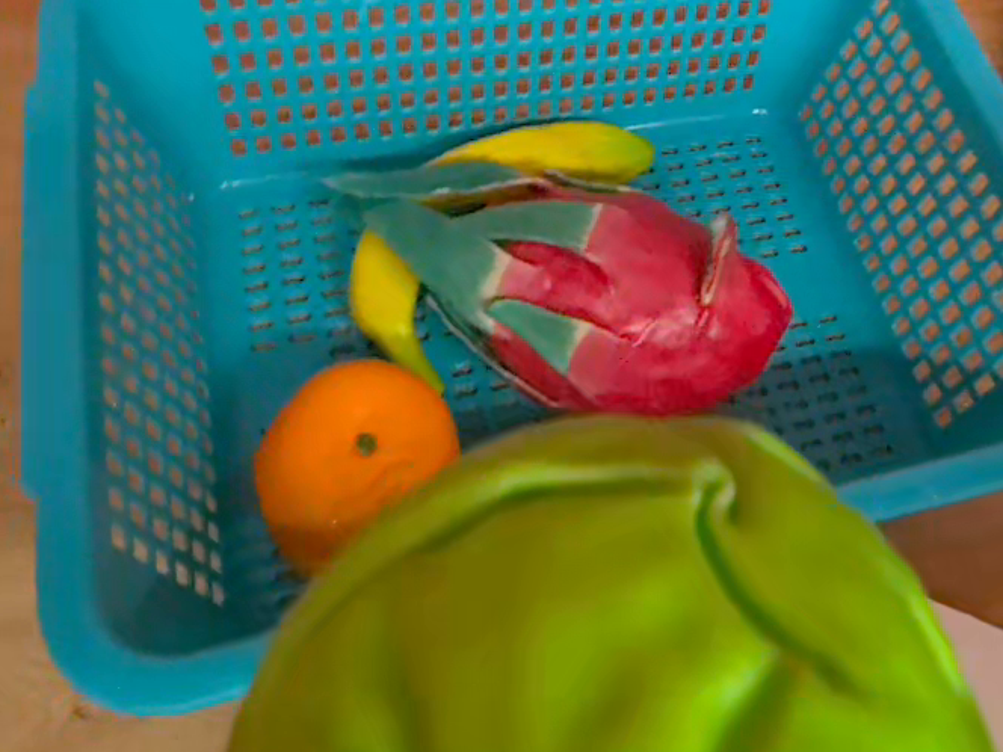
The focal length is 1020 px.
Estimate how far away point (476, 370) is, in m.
0.425
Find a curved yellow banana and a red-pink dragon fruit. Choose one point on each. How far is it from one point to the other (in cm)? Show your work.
Curved yellow banana: at (378, 295), depth: about 40.6 cm
Red-pink dragon fruit: at (620, 308), depth: about 35.8 cm
Offset in the image plane: about 9.6 cm
Depth offset = 40.6 - 35.8 = 4.8 cm
Total distance = sqrt(offset in the image plane^2 + depth offset^2) = sqrt(9.6^2 + 4.8^2) = 10.7 cm
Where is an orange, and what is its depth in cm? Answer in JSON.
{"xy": [358, 440], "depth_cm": 34.7}
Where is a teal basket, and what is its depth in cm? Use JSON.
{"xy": [751, 24], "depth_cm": 48.5}
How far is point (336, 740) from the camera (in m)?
0.073
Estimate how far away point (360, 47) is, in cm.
42.7
